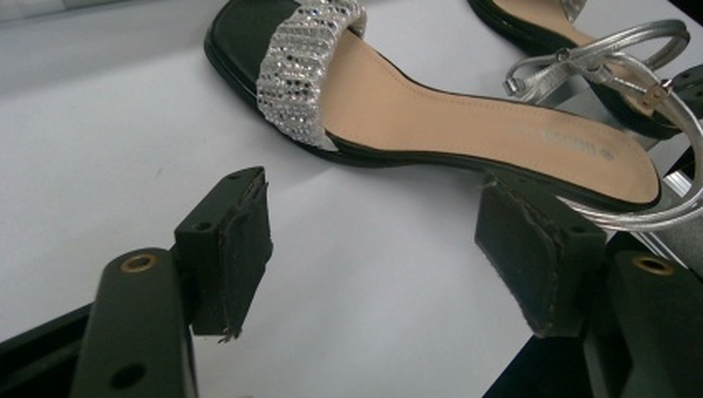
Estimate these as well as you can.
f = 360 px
Checking: how far is the spot at (294, 277) from my camera right now in millimetres? Answer: 155
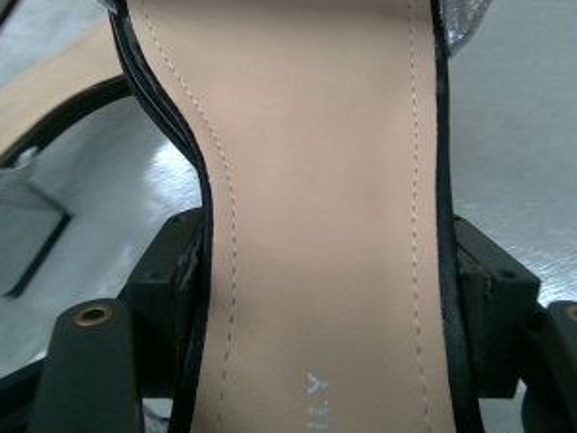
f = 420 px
Checking: how far is the spot at (362, 407) from my camera right now in millimetres? Answer: 62
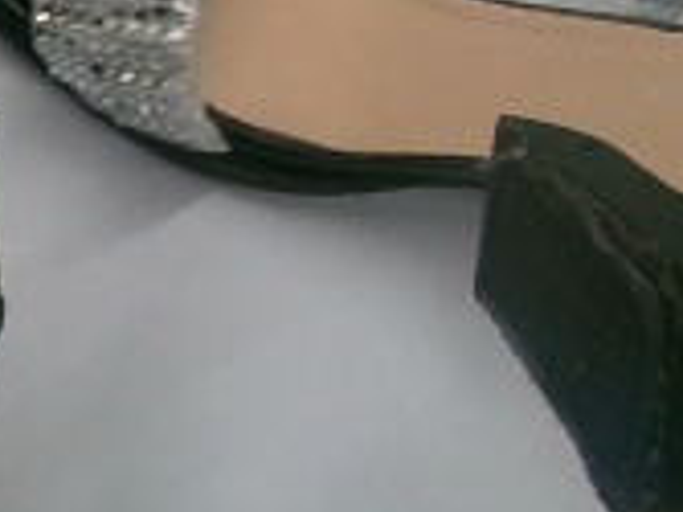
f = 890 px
Checking: how far is the spot at (427, 6) from my camera right now in millimetres? Answer: 201
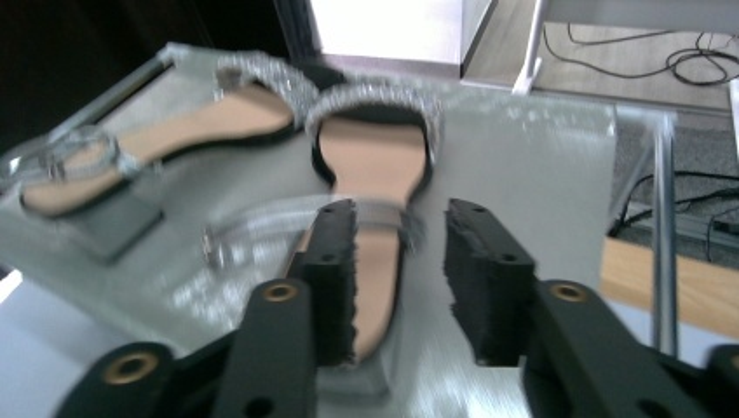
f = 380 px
Checking: how far is the spot at (610, 75) from my camera right now in millimetres? Answer: 1640
